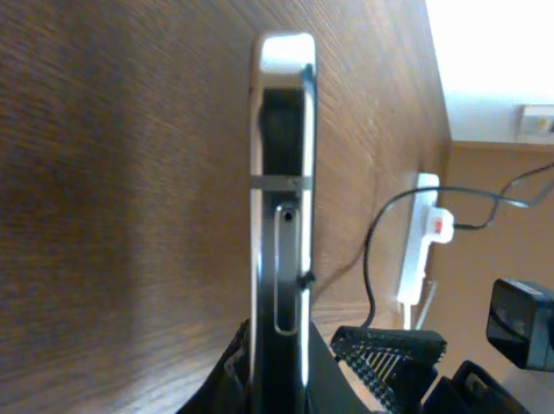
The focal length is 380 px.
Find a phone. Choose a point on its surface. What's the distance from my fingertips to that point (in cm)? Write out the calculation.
Where the fingertips would meet: at (282, 339), depth ≈ 9.5 cm
Phone: at (283, 50), depth ≈ 6.5 cm
Ahead = object depth - fingertip depth = 6.5 - 9.5 = -3.0 cm
Right of the fingertips ≈ 0.1 cm
Down from the fingertips ≈ -6.1 cm
Distance = sqrt(ahead^2 + right^2 + down^2) = sqrt((-3.0)^2 + 0.1^2 + (-6.1)^2) = 6.8 cm
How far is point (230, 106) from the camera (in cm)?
16.6
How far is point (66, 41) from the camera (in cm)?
10.1
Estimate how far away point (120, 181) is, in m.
0.122
